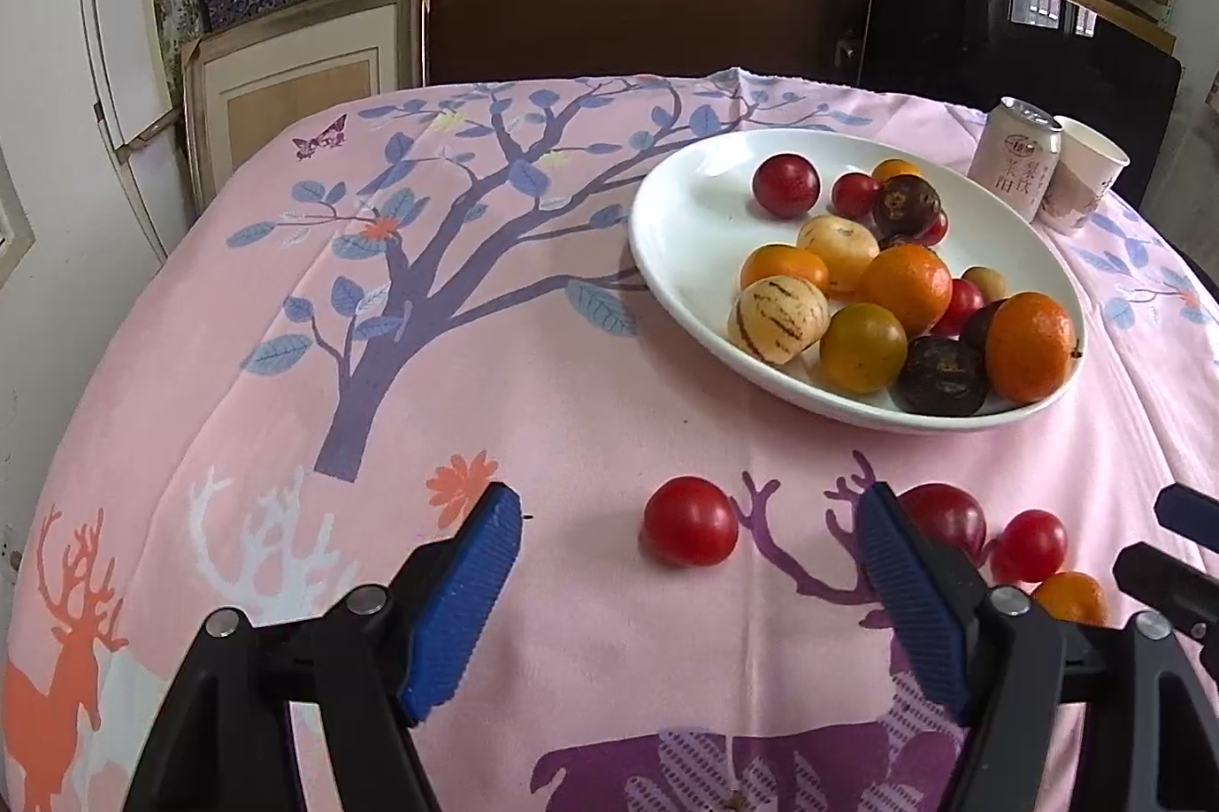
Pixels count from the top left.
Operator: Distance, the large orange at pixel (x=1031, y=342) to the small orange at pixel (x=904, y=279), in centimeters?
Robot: The real-world distance between the large orange at pixel (x=1031, y=342) and the small orange at pixel (x=904, y=279) is approximately 6.3 cm.
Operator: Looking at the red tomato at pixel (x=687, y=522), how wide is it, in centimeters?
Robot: A gripper closing on the red tomato at pixel (x=687, y=522) needs an opening of about 3.0 cm.
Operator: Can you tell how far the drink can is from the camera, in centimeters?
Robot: In this image, the depth of the drink can is roughly 32.4 cm.
